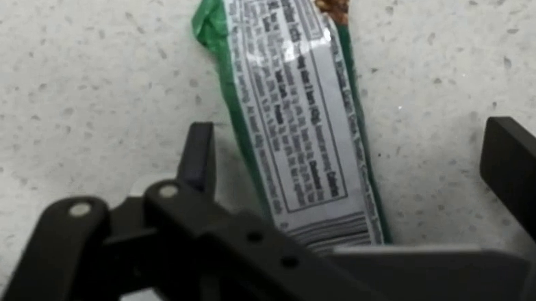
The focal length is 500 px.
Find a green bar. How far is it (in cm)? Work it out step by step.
Pixel: (298, 116)
Edges: (229, 114), (357, 93)
Size in pixels = sqrt((357 - 229)^2 + (114 - 93)^2) = 130 px
True size: about 3.8 cm
Distance from the camera = focal length * true size / size in pixels = 500 * 3.8 / 130 = 14.6 cm
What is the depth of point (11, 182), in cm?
18.8
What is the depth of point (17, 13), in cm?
17.1
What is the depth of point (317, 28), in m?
0.143
